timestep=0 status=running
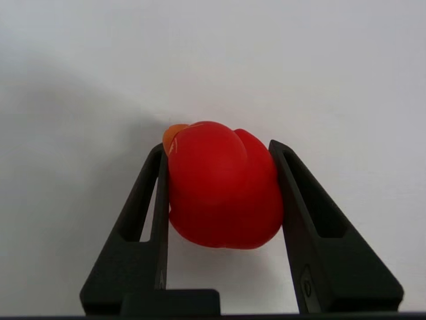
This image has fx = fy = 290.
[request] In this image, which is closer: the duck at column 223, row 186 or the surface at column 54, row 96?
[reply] The duck at column 223, row 186, it seems.
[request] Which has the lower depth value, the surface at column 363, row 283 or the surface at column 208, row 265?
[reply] That's the surface at column 363, row 283.
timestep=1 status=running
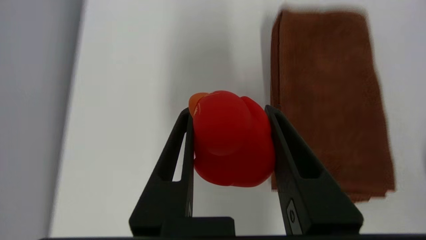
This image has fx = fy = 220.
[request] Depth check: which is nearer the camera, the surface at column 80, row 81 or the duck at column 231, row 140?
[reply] Should be the duck at column 231, row 140.
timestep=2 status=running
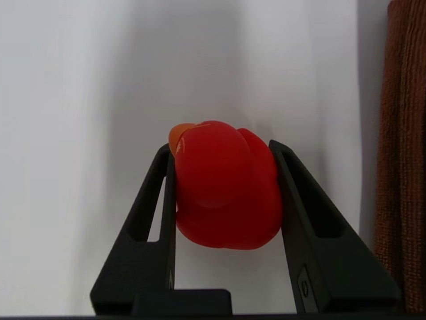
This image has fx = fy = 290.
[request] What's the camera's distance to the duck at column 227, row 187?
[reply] 9.3 cm, roughly.
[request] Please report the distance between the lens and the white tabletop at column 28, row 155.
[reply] Around 15.1 cm.
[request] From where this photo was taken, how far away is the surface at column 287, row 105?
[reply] The surface at column 287, row 105 sits about 14.7 cm away.
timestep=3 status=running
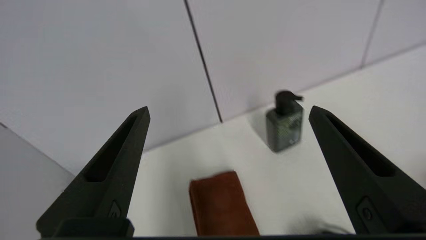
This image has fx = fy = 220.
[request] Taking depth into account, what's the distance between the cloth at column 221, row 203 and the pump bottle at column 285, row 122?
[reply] About 18.5 cm apart.
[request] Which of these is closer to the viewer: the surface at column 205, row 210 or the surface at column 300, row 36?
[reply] The surface at column 205, row 210 is the nearer one.
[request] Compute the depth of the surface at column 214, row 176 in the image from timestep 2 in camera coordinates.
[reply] It's about 9.2 cm away.
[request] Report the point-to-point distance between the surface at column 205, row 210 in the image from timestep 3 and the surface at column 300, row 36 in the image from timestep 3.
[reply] The distance is about 39.9 cm.
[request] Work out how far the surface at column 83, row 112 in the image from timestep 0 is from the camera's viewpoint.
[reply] It's about 15.0 cm away.
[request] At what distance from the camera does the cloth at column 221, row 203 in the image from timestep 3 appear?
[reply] Roughly 37.5 cm.
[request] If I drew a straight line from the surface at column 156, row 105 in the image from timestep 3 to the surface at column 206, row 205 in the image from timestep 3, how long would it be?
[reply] 23.0 cm or so.
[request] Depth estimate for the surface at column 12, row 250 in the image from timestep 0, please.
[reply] Its depth is about 13.3 cm.
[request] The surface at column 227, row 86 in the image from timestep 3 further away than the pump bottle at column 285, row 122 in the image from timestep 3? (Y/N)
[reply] Y
